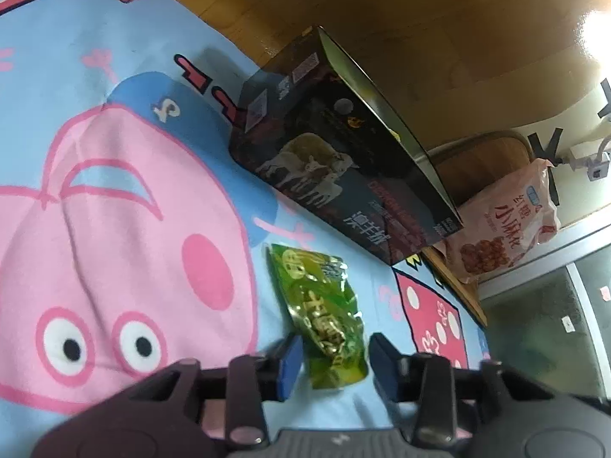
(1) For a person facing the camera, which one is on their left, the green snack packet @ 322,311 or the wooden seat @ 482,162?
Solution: the wooden seat
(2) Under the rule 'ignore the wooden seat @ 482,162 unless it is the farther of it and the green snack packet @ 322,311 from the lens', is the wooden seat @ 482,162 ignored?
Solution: no
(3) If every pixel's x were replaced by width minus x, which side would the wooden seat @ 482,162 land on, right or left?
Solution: left
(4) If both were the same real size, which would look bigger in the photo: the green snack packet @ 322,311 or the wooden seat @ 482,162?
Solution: the green snack packet
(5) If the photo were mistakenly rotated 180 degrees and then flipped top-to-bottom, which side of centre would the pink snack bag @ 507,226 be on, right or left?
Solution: left
